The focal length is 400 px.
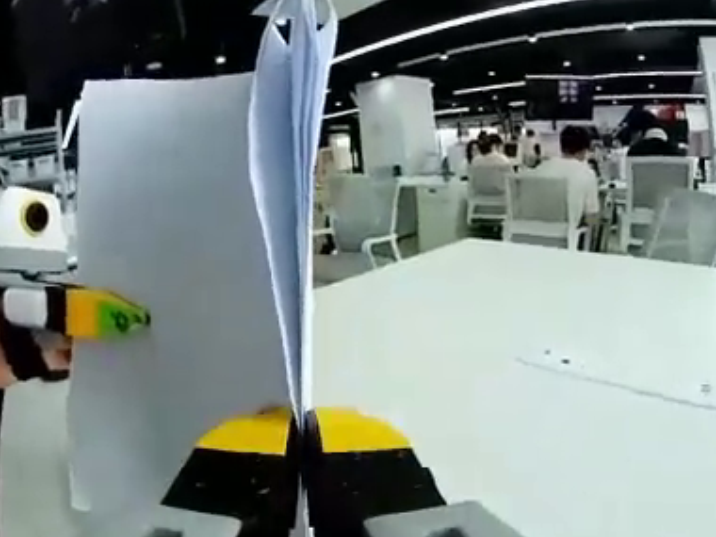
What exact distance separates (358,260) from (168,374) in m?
2.323

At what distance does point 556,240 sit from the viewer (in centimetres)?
207.9

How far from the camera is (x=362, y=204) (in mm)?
2669

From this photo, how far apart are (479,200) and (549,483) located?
11.305 ft

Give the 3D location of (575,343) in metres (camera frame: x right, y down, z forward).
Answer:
(0.304, 0.109, 0.487)

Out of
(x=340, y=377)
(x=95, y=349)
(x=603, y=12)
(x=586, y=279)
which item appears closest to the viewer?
(x=95, y=349)

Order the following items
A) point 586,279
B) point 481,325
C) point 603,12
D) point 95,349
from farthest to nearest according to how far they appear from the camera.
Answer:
point 603,12 > point 586,279 > point 481,325 > point 95,349

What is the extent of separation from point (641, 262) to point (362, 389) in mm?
762

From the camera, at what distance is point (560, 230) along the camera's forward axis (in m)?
2.059

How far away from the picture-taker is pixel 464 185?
3.588 metres

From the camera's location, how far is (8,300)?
16.3 centimetres

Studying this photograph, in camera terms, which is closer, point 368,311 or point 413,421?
point 413,421

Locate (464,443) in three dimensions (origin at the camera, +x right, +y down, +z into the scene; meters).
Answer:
(0.103, 0.163, 0.337)

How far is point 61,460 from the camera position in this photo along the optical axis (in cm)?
28.1

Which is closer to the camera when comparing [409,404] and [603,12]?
[409,404]

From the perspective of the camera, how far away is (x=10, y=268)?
194mm

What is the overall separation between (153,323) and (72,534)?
0.214m

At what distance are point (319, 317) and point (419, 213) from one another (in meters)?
3.273

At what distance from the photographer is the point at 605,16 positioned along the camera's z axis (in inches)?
139.21

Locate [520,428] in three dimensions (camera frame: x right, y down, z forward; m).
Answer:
(0.163, 0.158, 0.345)

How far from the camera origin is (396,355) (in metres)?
0.522

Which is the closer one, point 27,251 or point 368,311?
point 27,251

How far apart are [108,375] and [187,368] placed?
64mm
